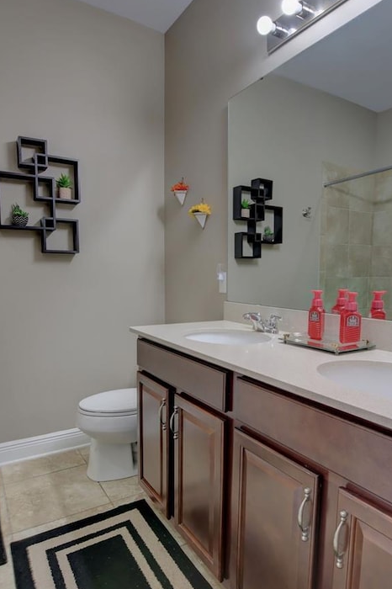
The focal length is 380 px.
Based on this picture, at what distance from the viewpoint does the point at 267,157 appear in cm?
186

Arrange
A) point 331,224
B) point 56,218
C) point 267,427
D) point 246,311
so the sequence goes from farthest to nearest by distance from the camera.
point 56,218
point 246,311
point 331,224
point 267,427

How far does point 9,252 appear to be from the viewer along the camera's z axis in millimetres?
2252

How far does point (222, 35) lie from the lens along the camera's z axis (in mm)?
2141

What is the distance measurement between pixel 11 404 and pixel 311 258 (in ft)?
6.27

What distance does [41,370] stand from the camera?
236 cm

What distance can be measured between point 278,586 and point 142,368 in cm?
101

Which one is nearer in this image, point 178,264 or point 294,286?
point 294,286

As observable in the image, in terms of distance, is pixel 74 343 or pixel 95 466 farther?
pixel 74 343

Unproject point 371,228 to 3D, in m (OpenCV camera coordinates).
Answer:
(0.63, -0.23, 1.35)

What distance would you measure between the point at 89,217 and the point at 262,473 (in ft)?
6.39

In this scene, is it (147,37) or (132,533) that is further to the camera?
(147,37)

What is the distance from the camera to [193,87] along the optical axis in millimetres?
2404

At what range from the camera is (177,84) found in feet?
8.40

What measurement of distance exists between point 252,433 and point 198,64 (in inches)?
86.0

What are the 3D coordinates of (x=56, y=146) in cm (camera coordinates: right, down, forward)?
(-83, -88, 235)

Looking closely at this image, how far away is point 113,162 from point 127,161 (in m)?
0.10

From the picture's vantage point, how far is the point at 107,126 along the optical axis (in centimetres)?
253

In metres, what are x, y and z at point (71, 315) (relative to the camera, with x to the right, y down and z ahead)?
(-0.80, 0.14, 2.45)

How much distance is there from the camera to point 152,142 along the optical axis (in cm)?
270

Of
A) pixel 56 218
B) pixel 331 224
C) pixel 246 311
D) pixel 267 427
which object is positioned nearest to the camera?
pixel 267 427

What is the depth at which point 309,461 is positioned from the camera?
90 centimetres

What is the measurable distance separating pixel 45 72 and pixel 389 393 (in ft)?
8.10
